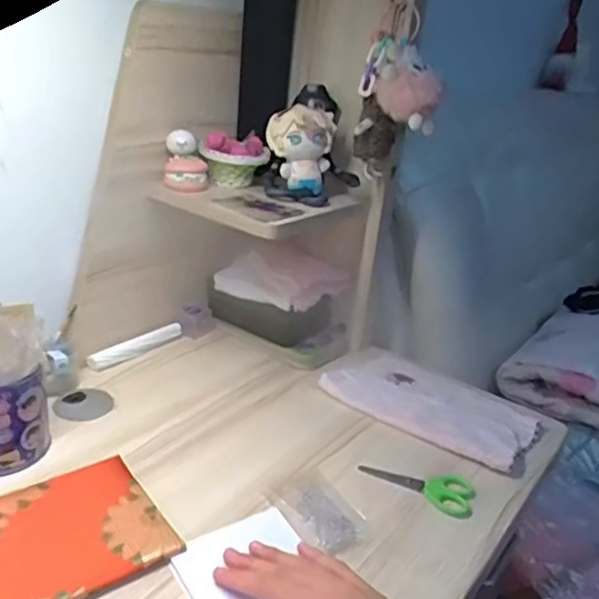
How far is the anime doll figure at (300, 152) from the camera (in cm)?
71.3
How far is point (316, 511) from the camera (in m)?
0.539
